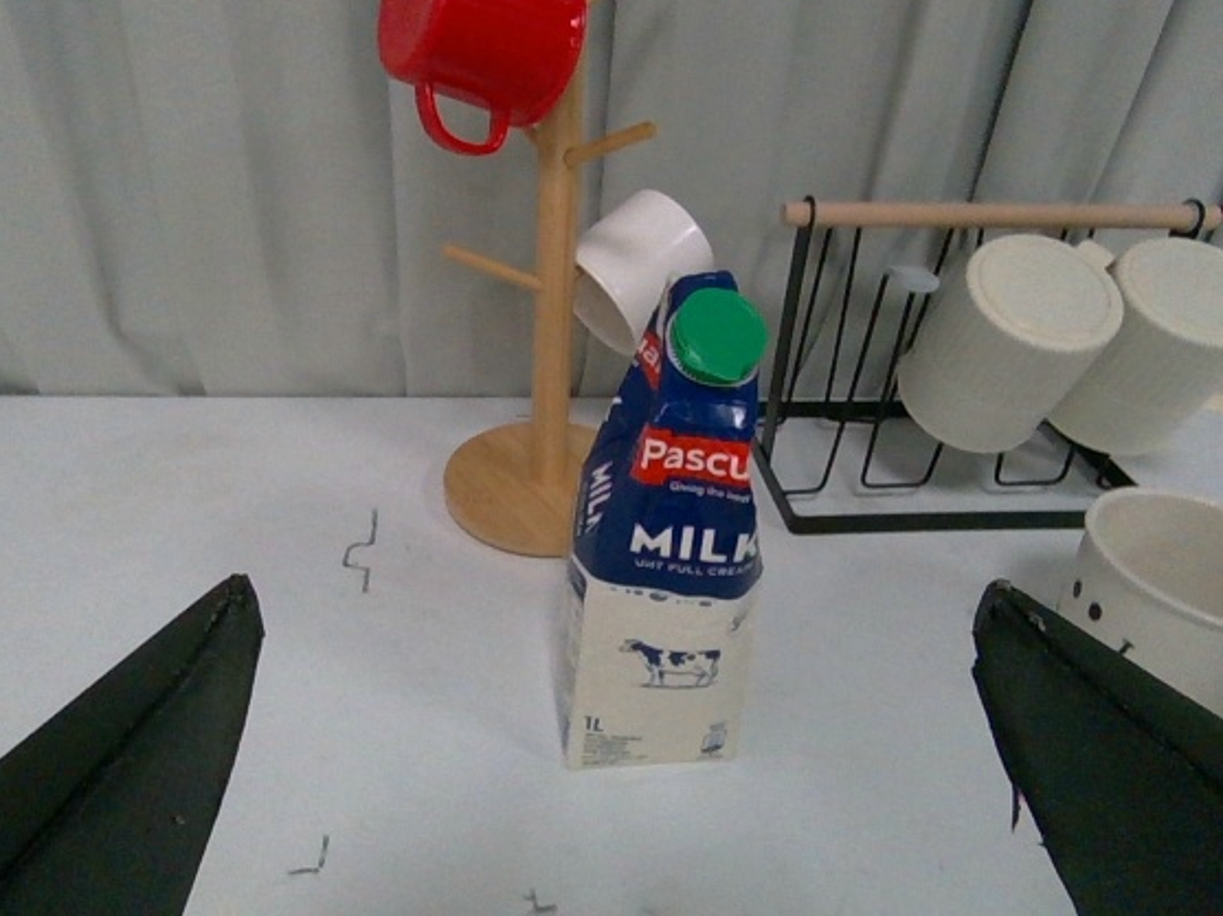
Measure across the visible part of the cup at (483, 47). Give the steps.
Actual size ≈ 9.1 cm
Opposite edges: (377, 13), (569, 76)
Size in pixels = sqrt((569 - 377)^2 + (76 - 13)^2) = 202 px
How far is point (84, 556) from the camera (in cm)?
48.5
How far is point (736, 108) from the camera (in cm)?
50.1
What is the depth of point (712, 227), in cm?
54.6
